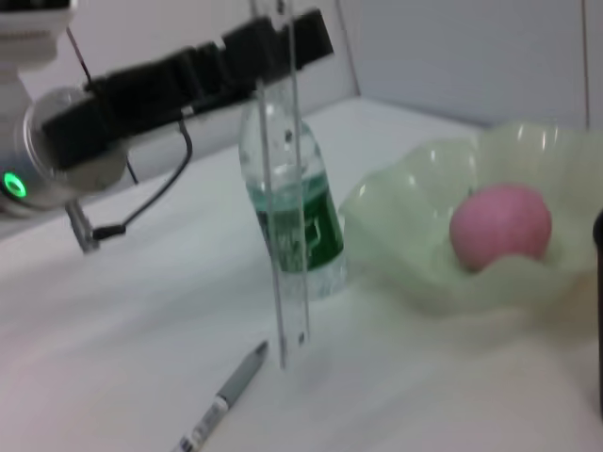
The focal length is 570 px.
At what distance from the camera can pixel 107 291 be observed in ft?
1.77

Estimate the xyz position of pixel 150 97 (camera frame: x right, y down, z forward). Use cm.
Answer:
(-7.5, -6.2, 27.3)

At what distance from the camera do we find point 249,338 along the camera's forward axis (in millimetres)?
419

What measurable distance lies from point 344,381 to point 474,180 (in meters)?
0.22

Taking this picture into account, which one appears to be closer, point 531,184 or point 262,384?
point 262,384

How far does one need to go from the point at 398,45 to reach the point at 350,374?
0.50 m

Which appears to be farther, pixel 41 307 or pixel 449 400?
pixel 41 307

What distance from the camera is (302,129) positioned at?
1.303 ft

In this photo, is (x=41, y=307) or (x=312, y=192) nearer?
(x=312, y=192)

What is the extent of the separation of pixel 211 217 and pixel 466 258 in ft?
1.04

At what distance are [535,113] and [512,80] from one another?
4.2 cm

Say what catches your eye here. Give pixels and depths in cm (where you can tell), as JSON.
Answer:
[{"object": "pale green glass fruit plate", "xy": [415, 245]}, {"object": "green label", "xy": [293, 217], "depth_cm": 40.1}, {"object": "pink peach", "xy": [499, 225], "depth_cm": 37.7}]

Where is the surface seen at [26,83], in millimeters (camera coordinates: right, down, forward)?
(-348, -179, 714)

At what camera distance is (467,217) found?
1.292 ft

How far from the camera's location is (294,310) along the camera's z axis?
434mm

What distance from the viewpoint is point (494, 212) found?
1.252 ft

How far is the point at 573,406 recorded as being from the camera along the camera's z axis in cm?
30.0

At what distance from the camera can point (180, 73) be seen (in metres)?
0.27
